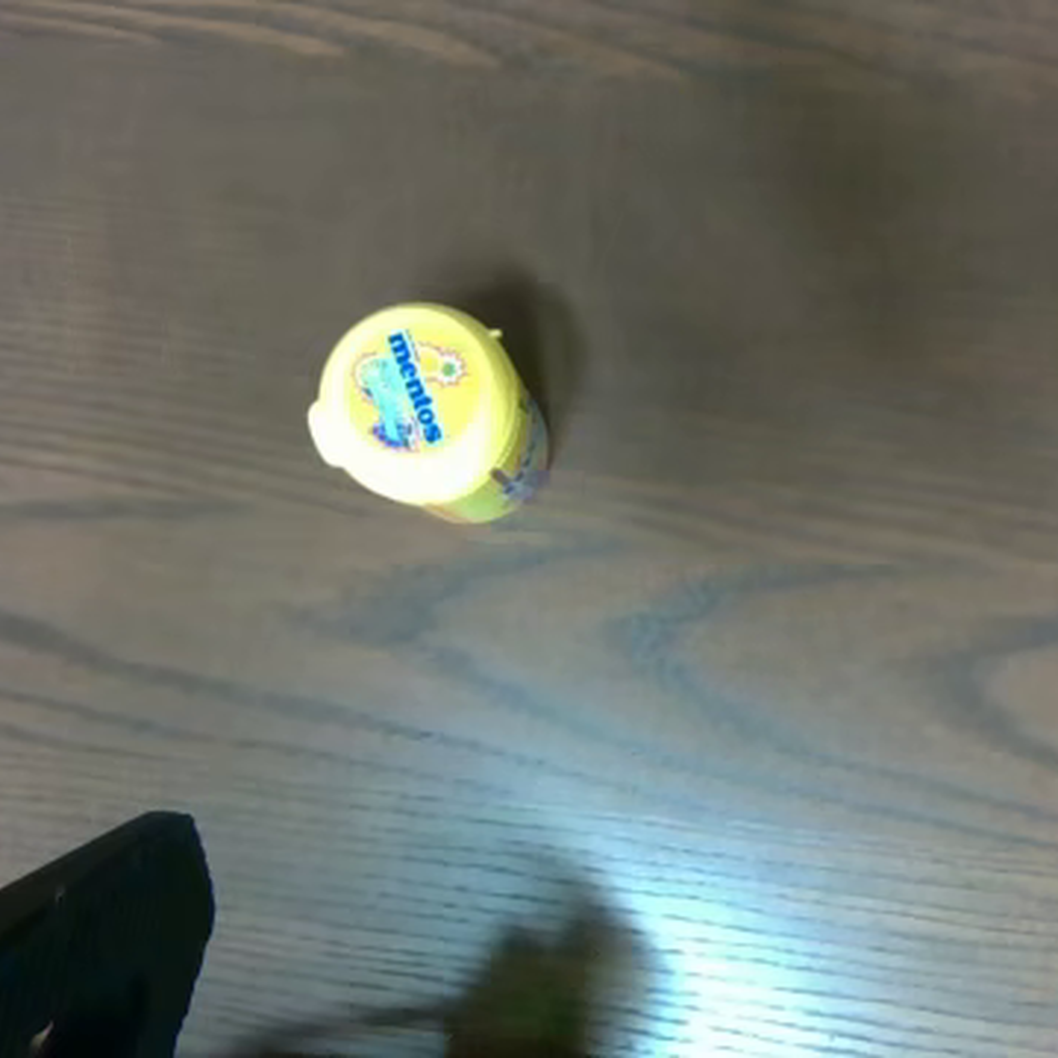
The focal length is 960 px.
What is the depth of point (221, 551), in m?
0.354
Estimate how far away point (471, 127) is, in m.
0.366
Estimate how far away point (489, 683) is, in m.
0.346
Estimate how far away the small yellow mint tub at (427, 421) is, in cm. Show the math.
Physical size ≈ 5.4 cm
Opposite edges: (405, 500), (472, 318)
Size in the image = sqrt((472 - 405)^2 + (500 - 318)^2) = 194 px
Distance from the camera = focal length * physical size / size in the image = 960 * 5.4 / 194 = 26.7 cm
